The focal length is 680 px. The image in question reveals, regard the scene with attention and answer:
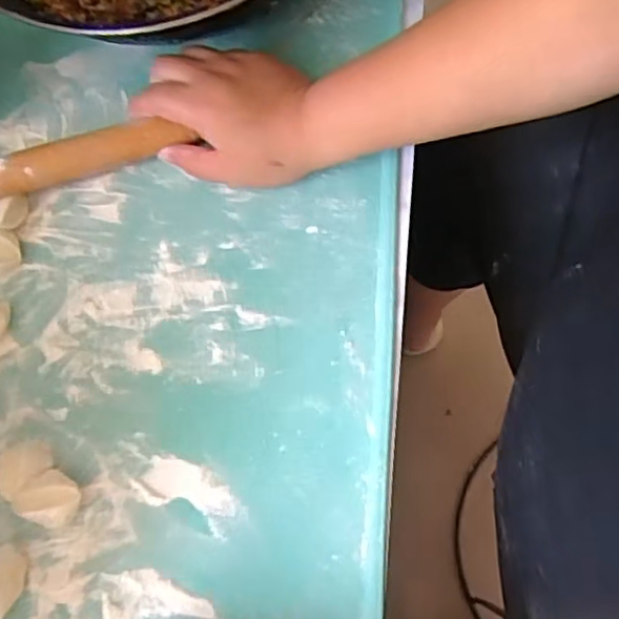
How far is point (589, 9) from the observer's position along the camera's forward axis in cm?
31.1

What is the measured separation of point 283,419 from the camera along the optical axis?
0.399m

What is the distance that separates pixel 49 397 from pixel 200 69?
0.707 ft

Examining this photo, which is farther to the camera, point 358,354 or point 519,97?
point 358,354

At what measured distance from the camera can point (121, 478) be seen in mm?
401

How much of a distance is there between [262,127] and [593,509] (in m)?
0.281

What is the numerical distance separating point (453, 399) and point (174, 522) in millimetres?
604

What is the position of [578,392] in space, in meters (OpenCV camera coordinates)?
(0.128, 0.039, 0.308)

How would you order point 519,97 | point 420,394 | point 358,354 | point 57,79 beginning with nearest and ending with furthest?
point 519,97 < point 358,354 < point 57,79 < point 420,394

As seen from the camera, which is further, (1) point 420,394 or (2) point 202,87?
(1) point 420,394

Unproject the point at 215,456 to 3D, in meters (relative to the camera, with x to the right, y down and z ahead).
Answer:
(-0.049, 0.082, 0.398)

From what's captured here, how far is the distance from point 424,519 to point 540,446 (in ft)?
2.097

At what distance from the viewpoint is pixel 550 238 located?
0.464 meters

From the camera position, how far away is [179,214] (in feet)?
1.501

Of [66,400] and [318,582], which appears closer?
[318,582]

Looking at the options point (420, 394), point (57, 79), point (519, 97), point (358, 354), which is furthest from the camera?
point (420, 394)

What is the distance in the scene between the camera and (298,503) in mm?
382

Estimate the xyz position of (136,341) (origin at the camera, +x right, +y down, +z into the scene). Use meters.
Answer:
(-0.100, 0.018, 0.431)

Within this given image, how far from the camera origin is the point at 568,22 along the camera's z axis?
0.319m

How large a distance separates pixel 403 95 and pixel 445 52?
1.31 inches

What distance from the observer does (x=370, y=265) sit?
42.4 cm

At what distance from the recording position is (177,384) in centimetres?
41.7

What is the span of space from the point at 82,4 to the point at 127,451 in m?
0.302
